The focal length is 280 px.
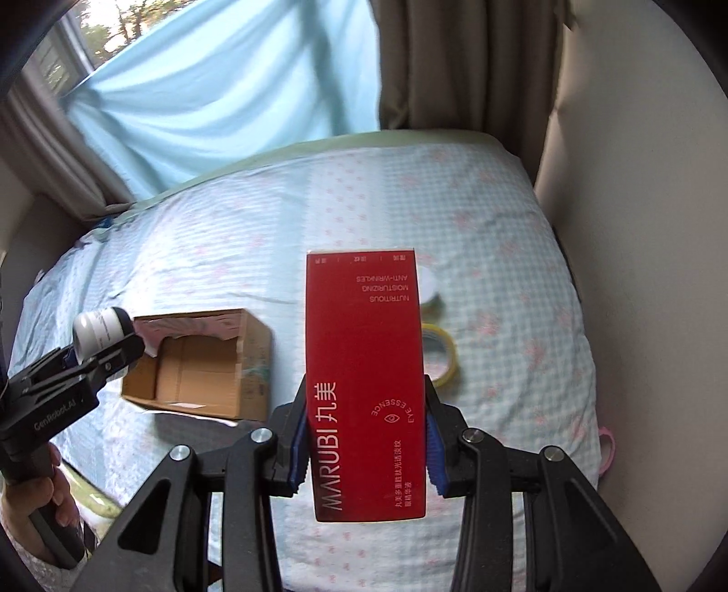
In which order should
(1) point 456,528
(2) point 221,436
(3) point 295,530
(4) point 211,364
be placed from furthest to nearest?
(4) point 211,364 → (2) point 221,436 → (3) point 295,530 → (1) point 456,528

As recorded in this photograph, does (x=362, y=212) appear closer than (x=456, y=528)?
No

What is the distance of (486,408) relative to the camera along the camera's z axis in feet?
1.211

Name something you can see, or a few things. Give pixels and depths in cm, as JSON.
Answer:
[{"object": "red carton", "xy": [364, 364], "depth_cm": 9.4}]

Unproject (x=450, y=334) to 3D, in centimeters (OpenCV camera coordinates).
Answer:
(13.3, 3.4, 42.4)

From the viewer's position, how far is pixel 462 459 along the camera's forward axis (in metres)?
0.070

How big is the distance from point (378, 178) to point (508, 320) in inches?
15.95

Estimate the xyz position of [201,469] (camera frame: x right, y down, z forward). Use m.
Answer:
(-0.048, 0.047, 0.062)

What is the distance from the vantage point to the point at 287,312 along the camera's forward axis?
491 millimetres

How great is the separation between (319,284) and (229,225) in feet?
2.074

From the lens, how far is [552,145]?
546 millimetres

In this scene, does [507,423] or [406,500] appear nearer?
[406,500]

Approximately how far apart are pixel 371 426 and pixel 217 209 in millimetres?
750

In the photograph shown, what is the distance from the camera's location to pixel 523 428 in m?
0.344

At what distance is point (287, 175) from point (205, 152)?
1.929 ft

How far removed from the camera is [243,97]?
673 mm

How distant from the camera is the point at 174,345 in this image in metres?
0.500

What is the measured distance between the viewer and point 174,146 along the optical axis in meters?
0.795
